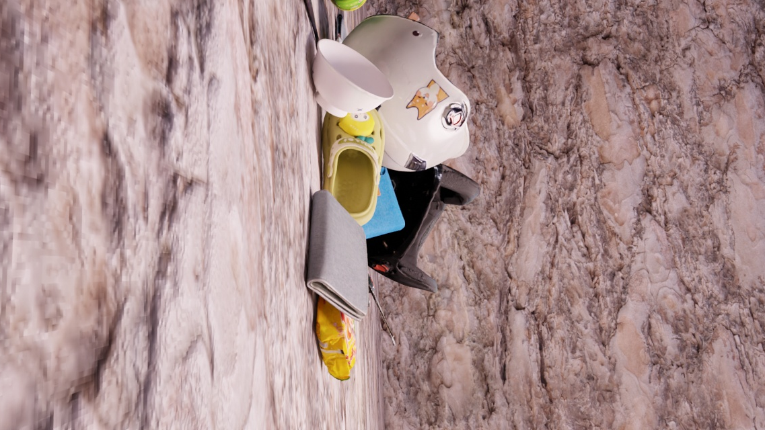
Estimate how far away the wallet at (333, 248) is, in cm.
72.8
